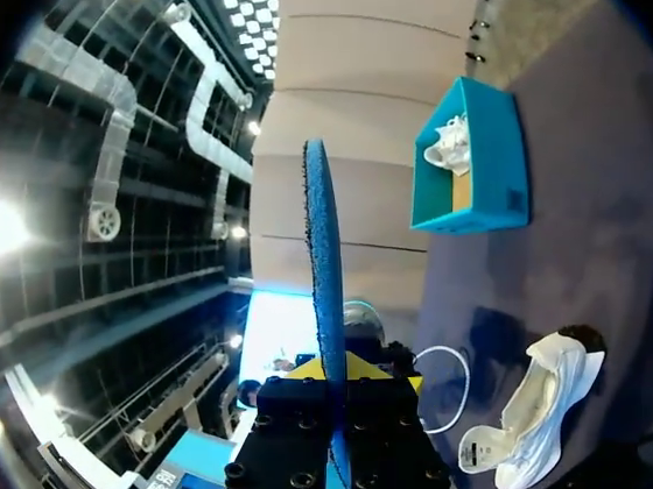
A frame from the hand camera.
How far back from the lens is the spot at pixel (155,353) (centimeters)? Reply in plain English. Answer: The z-distance from the camera to the spot at pixel (155,353) is 365.8 centimeters.
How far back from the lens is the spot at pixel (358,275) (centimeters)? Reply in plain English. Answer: The z-distance from the camera to the spot at pixel (358,275) is 204.6 centimeters.
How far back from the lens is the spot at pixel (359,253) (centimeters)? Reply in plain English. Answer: The z-distance from the camera to the spot at pixel (359,253) is 199.5 centimeters.
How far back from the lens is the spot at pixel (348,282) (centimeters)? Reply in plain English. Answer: The z-distance from the camera to the spot at pixel (348,282) is 207.1 centimeters.
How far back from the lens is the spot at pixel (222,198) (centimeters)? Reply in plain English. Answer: The z-distance from the camera to the spot at pixel (222,198) is 522.0 centimeters.
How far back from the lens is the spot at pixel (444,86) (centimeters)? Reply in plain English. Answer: The z-distance from the camera to the spot at pixel (444,86) is 175.2 centimeters.
